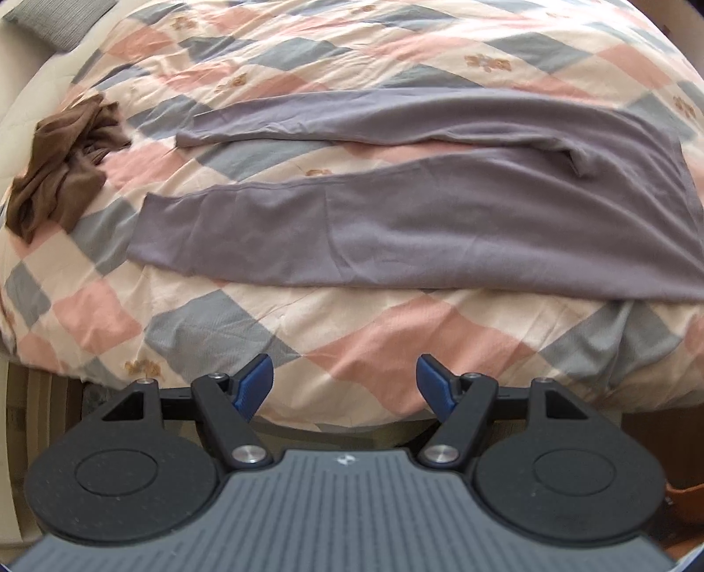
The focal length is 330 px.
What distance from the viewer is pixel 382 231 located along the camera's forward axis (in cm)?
35.5

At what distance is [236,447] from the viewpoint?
0.064 meters

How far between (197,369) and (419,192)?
1.067 feet

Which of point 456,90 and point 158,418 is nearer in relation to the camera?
point 158,418

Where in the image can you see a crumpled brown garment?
(61, 171)

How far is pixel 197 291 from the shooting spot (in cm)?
37.8

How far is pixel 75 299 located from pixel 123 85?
489 millimetres

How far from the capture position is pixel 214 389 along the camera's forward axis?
87mm

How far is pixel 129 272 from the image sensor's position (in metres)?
0.406

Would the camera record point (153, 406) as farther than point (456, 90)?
No

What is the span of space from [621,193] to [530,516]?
1.418 ft

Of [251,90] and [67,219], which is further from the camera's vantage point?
[251,90]

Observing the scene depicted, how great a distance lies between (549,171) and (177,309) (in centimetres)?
48.4

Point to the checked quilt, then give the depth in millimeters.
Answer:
(308, 326), 334 millimeters

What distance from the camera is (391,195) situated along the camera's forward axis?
1.198 ft

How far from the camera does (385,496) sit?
0.051 metres

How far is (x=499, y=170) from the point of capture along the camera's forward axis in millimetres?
332

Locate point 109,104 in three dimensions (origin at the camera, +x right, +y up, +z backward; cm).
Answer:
(-50.0, 37.1, -48.0)

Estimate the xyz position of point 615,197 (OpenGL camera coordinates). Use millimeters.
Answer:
(334, 105, -297)

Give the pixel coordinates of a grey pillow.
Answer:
(57, 21)
